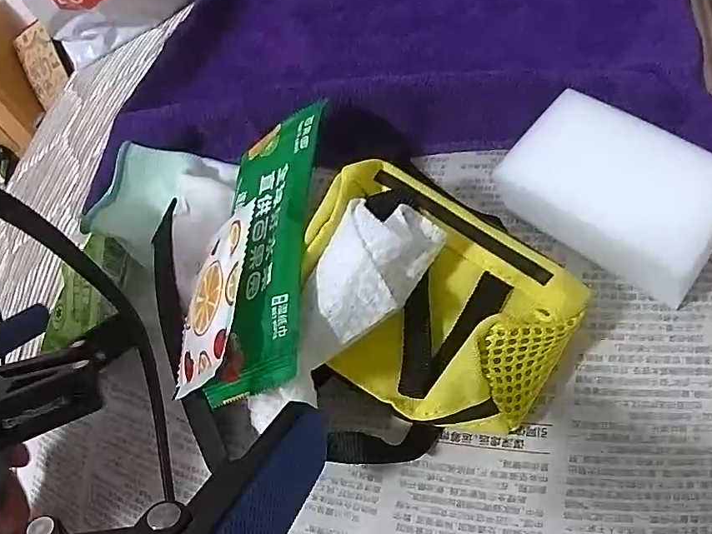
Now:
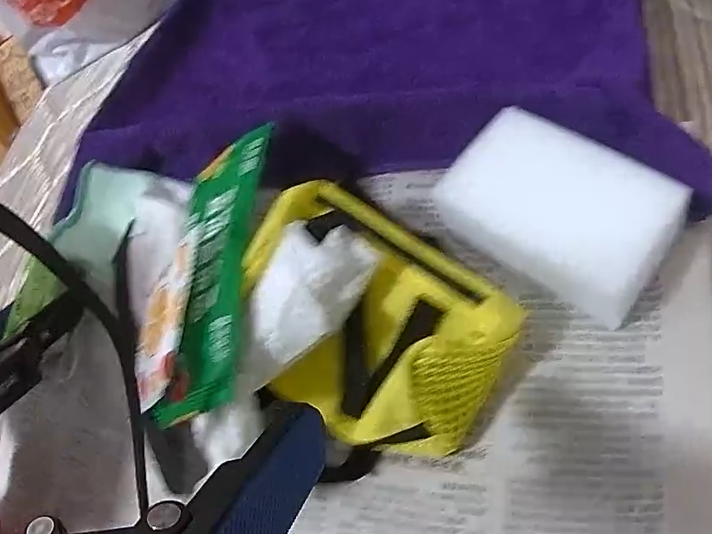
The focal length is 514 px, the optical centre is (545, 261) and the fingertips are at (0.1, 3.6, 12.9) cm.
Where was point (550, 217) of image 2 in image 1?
[612, 198]
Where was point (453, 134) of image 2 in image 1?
[498, 119]
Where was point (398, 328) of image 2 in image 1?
[461, 306]
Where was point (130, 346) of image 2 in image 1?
[175, 325]
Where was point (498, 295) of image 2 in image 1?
[562, 273]
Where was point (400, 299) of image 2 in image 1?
[464, 277]
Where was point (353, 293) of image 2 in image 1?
[419, 270]
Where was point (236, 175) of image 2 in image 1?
[290, 152]
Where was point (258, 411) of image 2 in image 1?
[312, 391]
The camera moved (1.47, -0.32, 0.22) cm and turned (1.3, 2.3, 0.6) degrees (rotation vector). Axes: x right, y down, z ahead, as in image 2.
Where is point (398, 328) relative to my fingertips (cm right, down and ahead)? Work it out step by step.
Match in image 1: (461, 306)
Lens distortion: too large to triangulate
Depth: about 16.6 cm
Right of the camera: about -4.9 cm
Down from the camera: about 2.3 cm
Offset = (right, down, depth) - fingertips = (-4.9, 2.3, 16.6) - (0.1, 3.6, 12.9) = (-5.0, -1.3, 3.7) cm
Would closing now pinch that exact spot? no
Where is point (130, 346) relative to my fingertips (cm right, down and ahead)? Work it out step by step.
Match in image 1: (175, 325)
Lens distortion: too large to triangulate
Depth: about 17.1 cm
Right of the camera: about -18.5 cm
Down from the camera: about 3.8 cm
Offset = (right, down, depth) - fingertips = (-18.5, 3.8, 17.1) - (0.1, 3.6, 12.9) = (-18.6, 0.2, 4.2) cm
Would closing now pinch that exact spot? no
